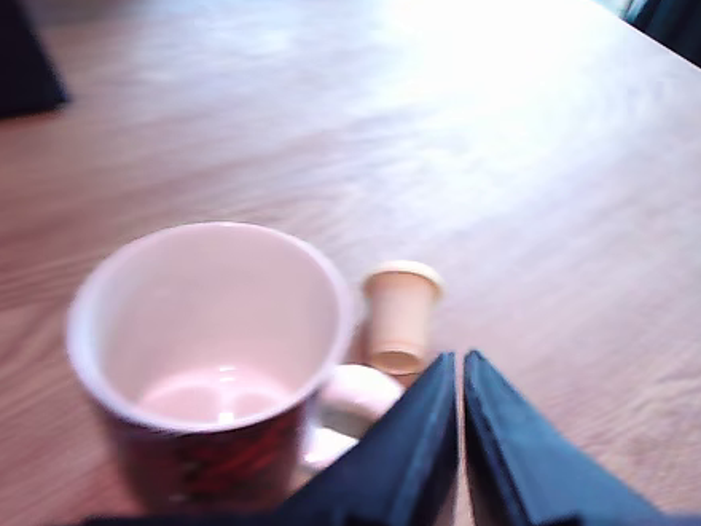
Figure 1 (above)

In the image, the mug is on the left.
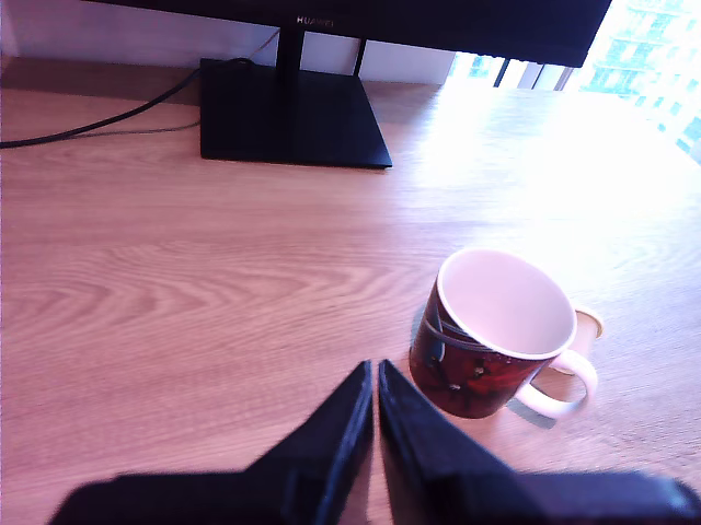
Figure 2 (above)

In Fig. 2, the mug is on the right.
